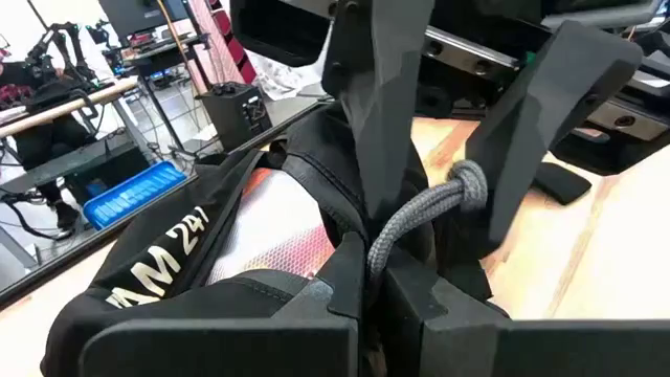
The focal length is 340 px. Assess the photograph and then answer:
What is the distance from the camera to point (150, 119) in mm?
3327

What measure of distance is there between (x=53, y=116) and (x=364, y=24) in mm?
2535

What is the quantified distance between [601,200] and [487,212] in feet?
1.195

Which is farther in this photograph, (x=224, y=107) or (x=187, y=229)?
(x=224, y=107)

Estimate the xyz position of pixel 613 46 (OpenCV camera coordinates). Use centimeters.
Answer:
(8.8, -4.6, 10.7)

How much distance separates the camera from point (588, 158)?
0.160m

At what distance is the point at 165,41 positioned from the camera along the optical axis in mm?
2647

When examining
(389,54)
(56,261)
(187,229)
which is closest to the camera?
(389,54)

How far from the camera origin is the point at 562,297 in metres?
0.286

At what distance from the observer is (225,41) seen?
3.629 metres

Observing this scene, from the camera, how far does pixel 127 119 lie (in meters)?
2.452

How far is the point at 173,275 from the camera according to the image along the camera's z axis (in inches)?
9.69

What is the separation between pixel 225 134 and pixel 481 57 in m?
2.925

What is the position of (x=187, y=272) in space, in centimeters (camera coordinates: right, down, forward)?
(-11.2, 6.1, 25.1)

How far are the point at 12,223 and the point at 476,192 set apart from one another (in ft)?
10.899

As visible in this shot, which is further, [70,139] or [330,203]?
[70,139]

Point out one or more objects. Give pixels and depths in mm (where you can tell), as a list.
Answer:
- grey knotted pull cord [419, 215]
- knot [467, 182]: 99 mm

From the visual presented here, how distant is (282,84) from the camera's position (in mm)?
3952
